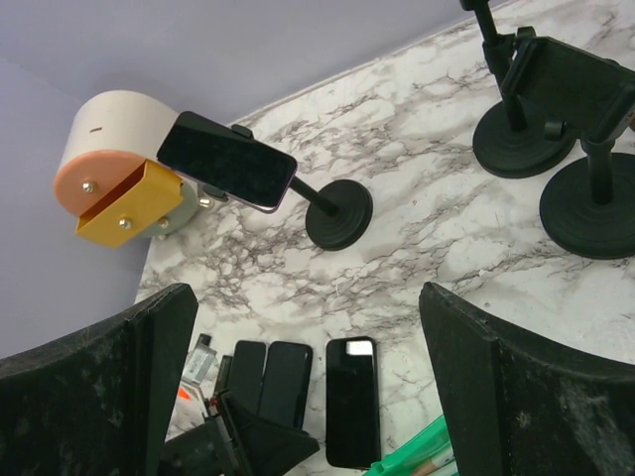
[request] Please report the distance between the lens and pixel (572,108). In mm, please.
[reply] 232
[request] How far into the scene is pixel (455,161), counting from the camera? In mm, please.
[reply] 507
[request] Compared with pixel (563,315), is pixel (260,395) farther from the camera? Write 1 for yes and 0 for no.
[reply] 1
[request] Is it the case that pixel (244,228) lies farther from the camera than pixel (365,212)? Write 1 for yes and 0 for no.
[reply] 1
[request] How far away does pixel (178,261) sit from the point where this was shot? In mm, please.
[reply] 806
